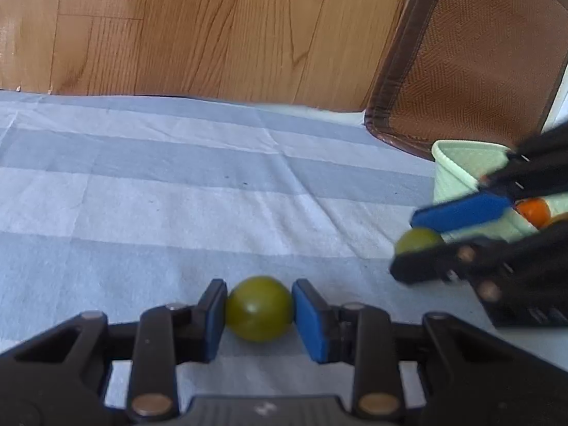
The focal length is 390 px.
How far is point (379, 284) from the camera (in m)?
0.202
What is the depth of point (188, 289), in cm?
16.8
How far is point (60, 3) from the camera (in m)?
0.295
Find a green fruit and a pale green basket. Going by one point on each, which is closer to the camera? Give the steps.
Green fruit: at (259, 304), depth ≈ 13.8 cm
Pale green basket: at (452, 181), depth ≈ 24.7 cm
Depths: 13.8 < 24.7
Closer: green fruit
